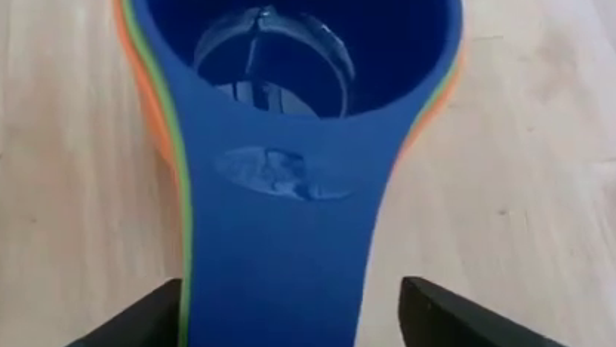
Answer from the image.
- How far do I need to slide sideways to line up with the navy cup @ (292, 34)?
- 0.003 m to the right, approximately.
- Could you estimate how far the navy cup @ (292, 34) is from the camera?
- The navy cup @ (292, 34) sits about 0.143 m away.
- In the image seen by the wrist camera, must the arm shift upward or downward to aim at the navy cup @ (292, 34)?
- Shift up, then it points at the navy cup @ (292, 34).
